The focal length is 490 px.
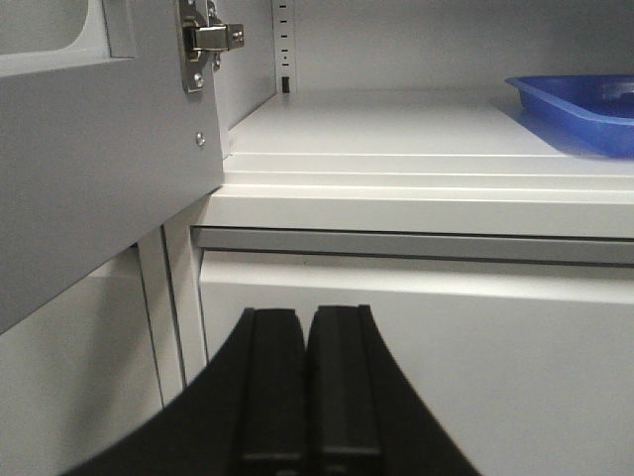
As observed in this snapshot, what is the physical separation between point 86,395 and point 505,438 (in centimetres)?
35.1

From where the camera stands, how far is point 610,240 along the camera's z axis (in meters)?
0.313

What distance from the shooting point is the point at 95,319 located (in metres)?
0.401

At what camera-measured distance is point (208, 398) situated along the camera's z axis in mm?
79

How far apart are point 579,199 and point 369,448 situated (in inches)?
11.41

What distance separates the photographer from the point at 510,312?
333 millimetres

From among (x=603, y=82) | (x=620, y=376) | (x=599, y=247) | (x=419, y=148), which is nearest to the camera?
(x=599, y=247)

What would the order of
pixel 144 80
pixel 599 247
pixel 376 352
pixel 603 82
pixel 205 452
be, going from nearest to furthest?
pixel 205 452
pixel 376 352
pixel 144 80
pixel 599 247
pixel 603 82

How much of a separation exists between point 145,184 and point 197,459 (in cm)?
20.8

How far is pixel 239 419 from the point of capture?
0.244 ft

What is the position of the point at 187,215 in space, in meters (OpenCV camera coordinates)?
(-0.084, 0.000, 0.347)

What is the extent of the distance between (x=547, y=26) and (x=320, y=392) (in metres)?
0.724

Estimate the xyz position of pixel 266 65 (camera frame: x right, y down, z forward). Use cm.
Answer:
(-5.4, -20.5, 67.0)

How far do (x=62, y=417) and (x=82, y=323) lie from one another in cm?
11.5

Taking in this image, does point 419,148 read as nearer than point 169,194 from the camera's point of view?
No

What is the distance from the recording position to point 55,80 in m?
0.193

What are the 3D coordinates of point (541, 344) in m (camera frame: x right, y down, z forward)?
(0.161, 0.088, 0.337)

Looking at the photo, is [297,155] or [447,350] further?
[297,155]

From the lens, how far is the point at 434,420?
3.00 inches

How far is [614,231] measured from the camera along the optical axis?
12.06 inches

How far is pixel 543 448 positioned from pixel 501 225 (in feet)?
0.602

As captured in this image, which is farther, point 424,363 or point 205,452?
point 424,363

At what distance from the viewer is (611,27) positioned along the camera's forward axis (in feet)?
2.145
